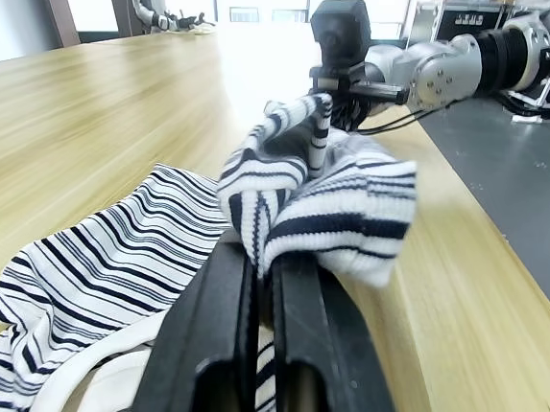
Depth-wise, point (x=518, y=333) exceeds point (x=101, y=345) by 2cm.
Measured from the camera, the farther of point (x=137, y=152) and point (x=529, y=346) is point (x=137, y=152).
Between point (x=66, y=256) and point (x=438, y=233), the nearer to the camera turns out to be point (x=66, y=256).
Along the camera's viewing axis, point (x=351, y=177) is 8cm out.
Point (x=438, y=233) and point (x=137, y=152) sit about 35cm from each other.
